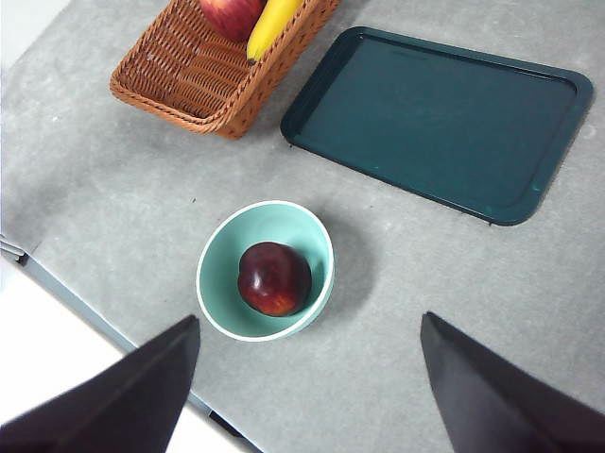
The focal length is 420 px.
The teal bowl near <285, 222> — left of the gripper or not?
Yes
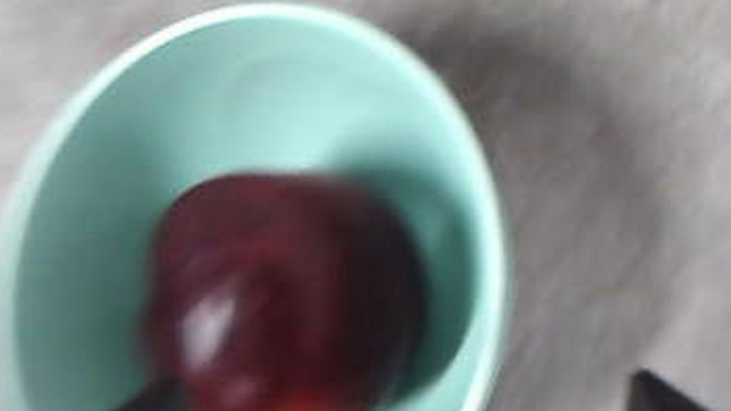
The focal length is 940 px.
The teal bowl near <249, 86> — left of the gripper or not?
Yes
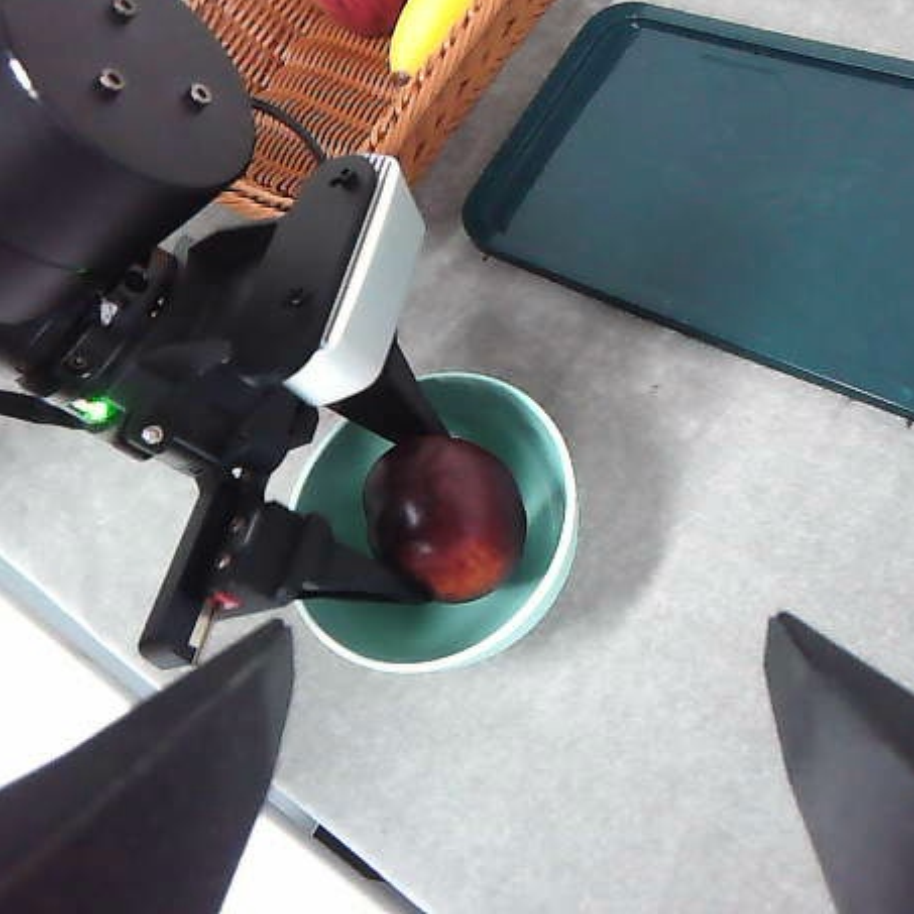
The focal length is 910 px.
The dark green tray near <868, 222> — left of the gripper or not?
No
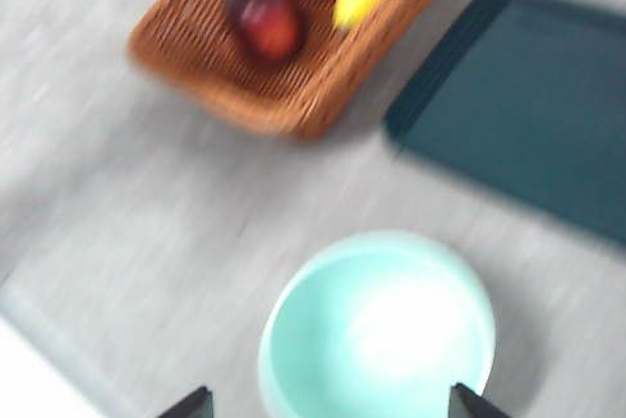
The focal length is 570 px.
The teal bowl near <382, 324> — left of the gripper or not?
No
